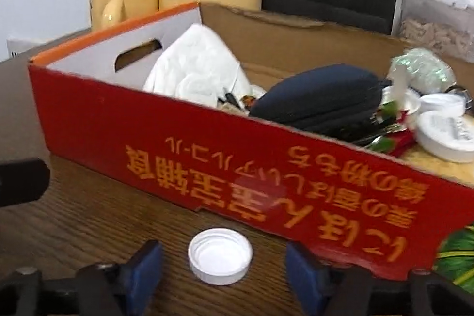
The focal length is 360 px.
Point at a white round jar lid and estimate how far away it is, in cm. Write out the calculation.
Location: (220, 254)
Opposite edges: (188, 256), (252, 256)
Size in the image = 252 - 188 = 64 px
True size ≈ 3.0 cm
Distance = focal length · true size / size in the image = 360 · 3.0 / 64 = 16.9 cm
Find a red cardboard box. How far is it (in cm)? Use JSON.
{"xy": [357, 206], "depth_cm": 14.6}
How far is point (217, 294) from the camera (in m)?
0.16
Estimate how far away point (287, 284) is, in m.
0.16
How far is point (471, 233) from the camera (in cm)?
12.5
